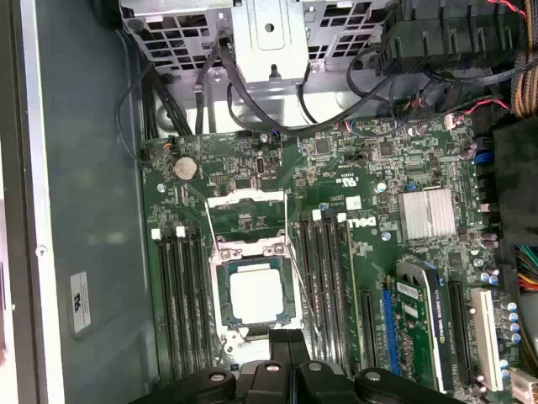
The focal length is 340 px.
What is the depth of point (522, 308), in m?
0.284
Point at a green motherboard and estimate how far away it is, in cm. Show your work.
Location: (277, 231)
Edge pixels: (149, 260), (493, 260)
Size in the image = 493 − 149 = 344 px
Real size ≈ 31.0 cm
Distance = focal length × real size ÷ size in the image = 340 × 31.0 ÷ 344 = 30.6 cm
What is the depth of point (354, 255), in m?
0.297
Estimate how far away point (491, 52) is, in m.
0.238
